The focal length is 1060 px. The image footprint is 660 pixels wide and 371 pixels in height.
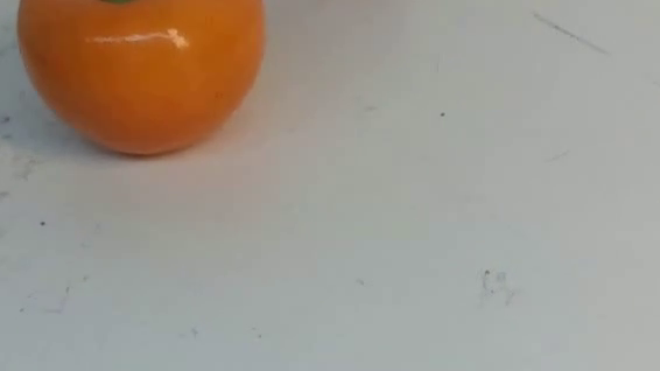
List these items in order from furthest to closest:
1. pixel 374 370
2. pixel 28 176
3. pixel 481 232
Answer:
1. pixel 28 176
2. pixel 481 232
3. pixel 374 370

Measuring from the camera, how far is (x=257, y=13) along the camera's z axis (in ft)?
1.192

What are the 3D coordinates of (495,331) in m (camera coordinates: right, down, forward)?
(0.047, 0.042, 0.300)

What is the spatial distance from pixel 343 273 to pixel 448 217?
0.140 feet

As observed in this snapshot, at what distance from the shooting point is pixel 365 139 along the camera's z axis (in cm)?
37.9

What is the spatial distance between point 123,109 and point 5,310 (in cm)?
7.5

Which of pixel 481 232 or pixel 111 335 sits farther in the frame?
pixel 481 232

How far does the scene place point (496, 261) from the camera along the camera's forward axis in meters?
0.324

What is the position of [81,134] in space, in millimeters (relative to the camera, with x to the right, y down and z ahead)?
(-89, -18, 384)

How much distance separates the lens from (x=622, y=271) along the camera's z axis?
32.0 cm

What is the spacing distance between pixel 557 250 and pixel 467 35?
0.134 metres

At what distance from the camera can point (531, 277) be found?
0.319 m

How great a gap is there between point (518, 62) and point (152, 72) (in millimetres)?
151

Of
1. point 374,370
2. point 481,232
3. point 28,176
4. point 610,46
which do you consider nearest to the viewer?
point 374,370

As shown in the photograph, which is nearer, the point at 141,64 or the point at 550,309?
the point at 550,309

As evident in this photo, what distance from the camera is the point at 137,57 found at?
337 millimetres

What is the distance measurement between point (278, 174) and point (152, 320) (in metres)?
0.078

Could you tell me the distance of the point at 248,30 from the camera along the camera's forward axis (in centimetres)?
35.7

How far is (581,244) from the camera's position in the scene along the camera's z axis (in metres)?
0.329

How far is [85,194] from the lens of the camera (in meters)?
0.358

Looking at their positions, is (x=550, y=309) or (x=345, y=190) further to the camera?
(x=345, y=190)

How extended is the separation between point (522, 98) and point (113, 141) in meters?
0.150

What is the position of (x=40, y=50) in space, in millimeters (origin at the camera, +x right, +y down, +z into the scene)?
(-93, -43, 347)
